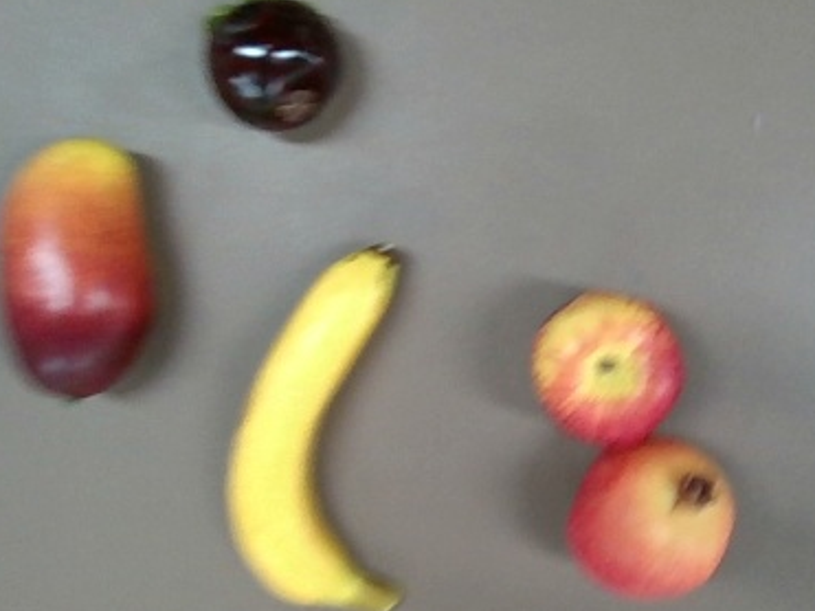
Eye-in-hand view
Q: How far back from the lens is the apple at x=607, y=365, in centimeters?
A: 38.2 centimeters
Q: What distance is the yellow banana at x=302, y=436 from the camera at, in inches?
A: 16.2 inches
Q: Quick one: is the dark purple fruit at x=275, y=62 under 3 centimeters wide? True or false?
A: false
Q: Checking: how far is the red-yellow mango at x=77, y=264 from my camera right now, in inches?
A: 14.9 inches
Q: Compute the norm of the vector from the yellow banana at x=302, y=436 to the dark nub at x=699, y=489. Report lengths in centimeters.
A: 19.1 centimeters
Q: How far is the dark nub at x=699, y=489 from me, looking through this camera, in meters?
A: 0.384 meters
